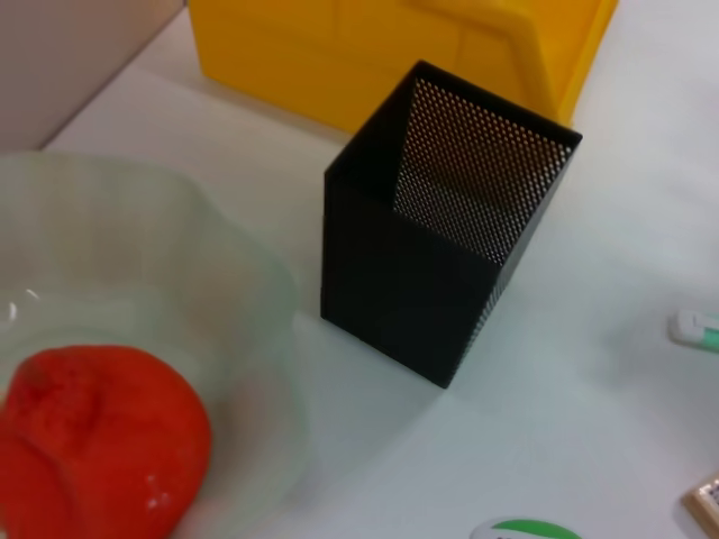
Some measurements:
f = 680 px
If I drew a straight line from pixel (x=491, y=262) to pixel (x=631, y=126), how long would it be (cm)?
24.0 centimeters.
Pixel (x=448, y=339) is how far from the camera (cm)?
28.6 centimeters.
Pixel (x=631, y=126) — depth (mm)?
419 millimeters.
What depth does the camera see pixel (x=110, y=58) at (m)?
0.408 meters.
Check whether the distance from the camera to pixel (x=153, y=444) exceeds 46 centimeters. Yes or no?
No.
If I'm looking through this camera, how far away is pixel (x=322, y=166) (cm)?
38.9 centimeters.
